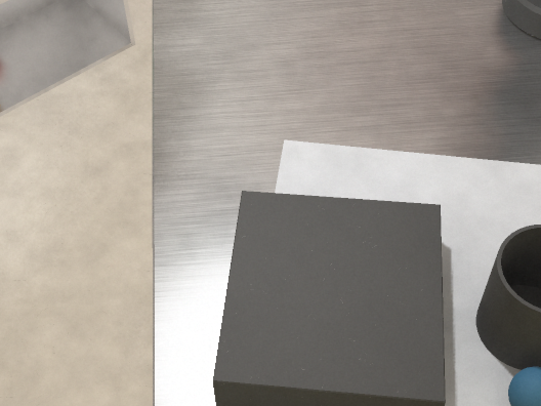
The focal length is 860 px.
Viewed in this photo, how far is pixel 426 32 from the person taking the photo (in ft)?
2.910

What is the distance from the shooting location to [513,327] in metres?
0.614

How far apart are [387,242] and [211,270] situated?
0.148 m

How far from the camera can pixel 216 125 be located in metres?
0.809

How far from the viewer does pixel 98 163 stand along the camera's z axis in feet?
5.592

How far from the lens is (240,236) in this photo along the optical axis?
2.213 ft

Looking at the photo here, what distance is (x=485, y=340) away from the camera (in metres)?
0.658

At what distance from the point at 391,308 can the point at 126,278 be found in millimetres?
969

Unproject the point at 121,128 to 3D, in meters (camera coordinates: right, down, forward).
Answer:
(-0.307, -0.153, 1.762)

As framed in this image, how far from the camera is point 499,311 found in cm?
61.9

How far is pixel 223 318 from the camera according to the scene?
62.8 centimetres

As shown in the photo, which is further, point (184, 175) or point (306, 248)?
point (184, 175)

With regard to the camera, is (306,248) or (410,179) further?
(410,179)

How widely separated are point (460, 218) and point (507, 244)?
0.113 meters

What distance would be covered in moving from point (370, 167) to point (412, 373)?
231 millimetres

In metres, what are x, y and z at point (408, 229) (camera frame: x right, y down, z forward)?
(0.109, 0.021, 0.677)
